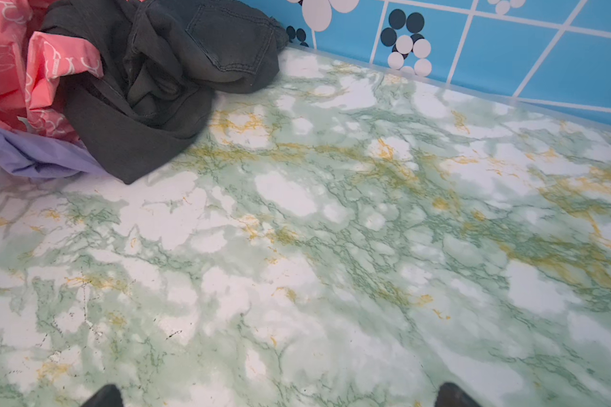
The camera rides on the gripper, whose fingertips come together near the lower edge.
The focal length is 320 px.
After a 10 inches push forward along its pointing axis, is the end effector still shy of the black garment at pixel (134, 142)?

Yes.

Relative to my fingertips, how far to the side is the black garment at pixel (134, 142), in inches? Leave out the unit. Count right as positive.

-6.5

